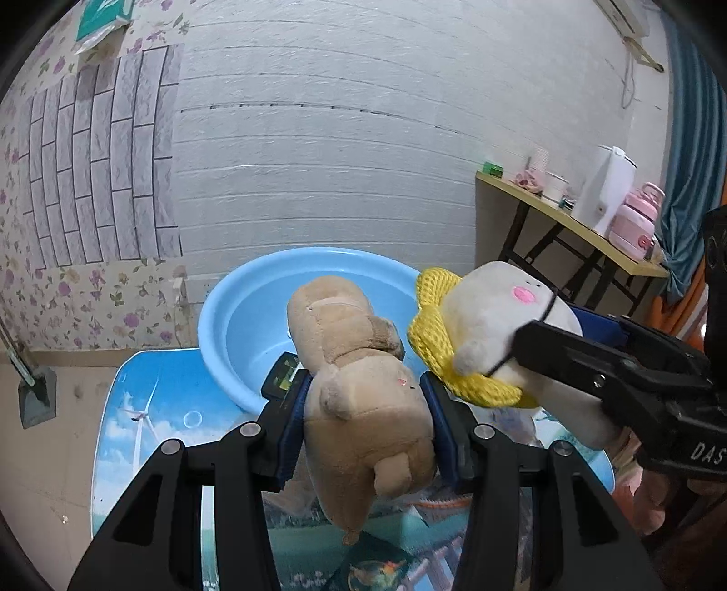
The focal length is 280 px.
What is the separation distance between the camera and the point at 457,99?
2.025ft

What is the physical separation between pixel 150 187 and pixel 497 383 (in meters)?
0.80

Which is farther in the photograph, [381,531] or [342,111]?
[342,111]

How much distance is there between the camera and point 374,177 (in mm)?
717

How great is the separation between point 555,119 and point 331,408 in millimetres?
1234

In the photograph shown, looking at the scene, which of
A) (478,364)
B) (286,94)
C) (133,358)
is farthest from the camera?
(286,94)

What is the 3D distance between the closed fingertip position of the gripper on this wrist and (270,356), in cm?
20.6

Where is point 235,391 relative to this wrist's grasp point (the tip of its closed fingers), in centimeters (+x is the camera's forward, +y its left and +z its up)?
(3.0, 8.4, -2.2)

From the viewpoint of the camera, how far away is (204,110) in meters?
0.46

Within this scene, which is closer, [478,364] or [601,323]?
[478,364]

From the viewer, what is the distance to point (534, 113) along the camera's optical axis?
689 millimetres

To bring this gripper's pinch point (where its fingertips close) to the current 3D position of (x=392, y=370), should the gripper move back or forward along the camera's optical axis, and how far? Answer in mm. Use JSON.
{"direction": "back", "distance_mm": 33}

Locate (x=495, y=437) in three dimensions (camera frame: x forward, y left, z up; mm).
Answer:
(71, -39, -40)

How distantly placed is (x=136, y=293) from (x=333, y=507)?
921mm

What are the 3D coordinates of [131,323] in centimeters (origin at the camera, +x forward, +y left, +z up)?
(70.7, 80.4, -6.6)

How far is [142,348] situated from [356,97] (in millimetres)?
1068

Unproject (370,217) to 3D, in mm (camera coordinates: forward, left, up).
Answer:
(791, -14, 254)

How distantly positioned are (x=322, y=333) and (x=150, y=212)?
750mm

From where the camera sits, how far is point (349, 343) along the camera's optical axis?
0.11 meters

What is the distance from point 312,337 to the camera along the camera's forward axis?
114mm

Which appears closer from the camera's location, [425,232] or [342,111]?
[342,111]

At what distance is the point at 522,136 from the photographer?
2.430ft

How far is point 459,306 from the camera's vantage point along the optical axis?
0.381 feet

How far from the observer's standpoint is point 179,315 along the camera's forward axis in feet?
2.50

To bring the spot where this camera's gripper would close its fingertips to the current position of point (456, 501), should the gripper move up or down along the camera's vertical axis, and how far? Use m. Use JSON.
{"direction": "down", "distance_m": 0.115}

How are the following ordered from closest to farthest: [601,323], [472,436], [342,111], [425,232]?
[472,436]
[601,323]
[342,111]
[425,232]

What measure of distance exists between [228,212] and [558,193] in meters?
0.87
